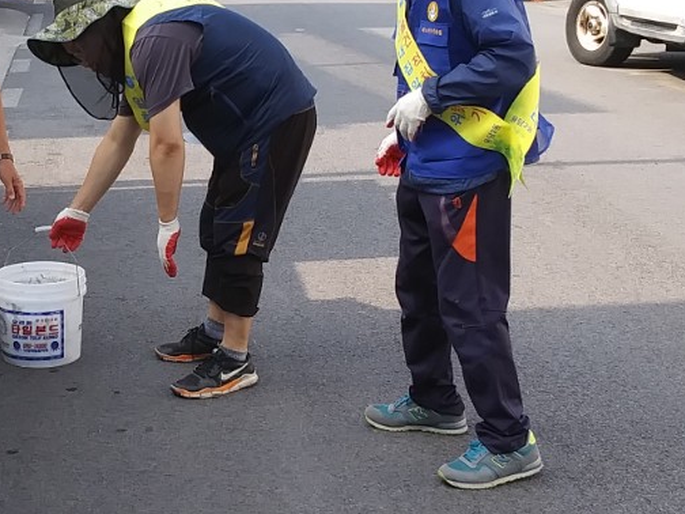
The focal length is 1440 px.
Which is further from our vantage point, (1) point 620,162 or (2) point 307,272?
(1) point 620,162

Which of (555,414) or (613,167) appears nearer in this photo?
(555,414)

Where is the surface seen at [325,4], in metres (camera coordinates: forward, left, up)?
(20.01, 0.23, 3.52)

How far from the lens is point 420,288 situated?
4836 mm

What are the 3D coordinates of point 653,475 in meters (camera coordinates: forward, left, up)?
(4.71, -0.97, -0.68)

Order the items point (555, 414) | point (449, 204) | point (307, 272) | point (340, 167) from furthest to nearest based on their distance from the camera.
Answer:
point (340, 167) → point (307, 272) → point (555, 414) → point (449, 204)

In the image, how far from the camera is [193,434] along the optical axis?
493cm

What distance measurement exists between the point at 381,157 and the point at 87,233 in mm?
3333

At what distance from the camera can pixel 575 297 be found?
6621mm

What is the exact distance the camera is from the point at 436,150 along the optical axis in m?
4.42

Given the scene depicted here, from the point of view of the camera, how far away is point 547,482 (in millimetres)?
4643

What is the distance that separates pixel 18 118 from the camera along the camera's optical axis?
1108 cm

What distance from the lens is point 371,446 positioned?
4877 mm

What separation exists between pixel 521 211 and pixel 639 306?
1881 millimetres

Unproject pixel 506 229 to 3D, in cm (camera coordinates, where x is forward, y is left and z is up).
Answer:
(448, -50, 9)

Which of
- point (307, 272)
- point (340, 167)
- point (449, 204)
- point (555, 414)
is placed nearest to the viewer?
point (449, 204)

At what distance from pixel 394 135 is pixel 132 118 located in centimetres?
97

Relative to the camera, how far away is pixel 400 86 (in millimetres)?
5184

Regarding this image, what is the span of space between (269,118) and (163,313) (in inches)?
58.4

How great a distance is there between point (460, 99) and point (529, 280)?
9.05 ft

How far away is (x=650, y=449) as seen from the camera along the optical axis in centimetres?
491

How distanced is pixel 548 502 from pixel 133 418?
1467mm
